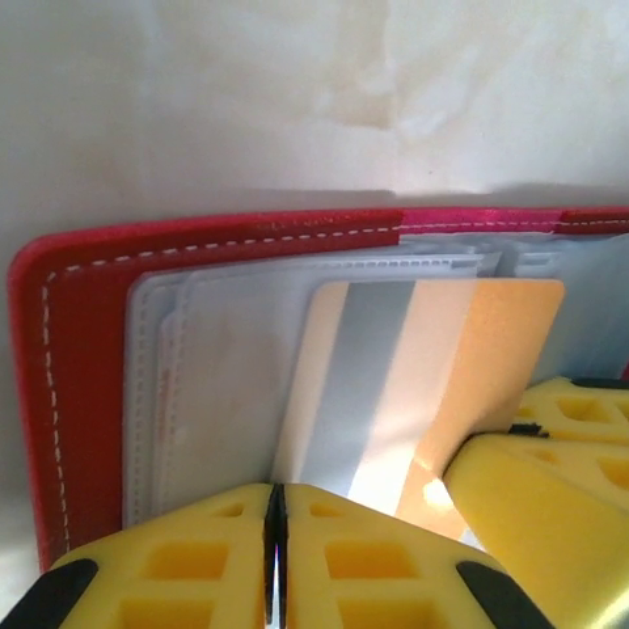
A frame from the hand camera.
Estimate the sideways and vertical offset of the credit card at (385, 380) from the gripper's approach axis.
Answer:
Right by 1.9 cm / up by 2.3 cm
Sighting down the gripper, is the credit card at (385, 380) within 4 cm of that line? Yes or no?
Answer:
Yes
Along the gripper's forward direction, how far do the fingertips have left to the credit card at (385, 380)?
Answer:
About 0.7 cm
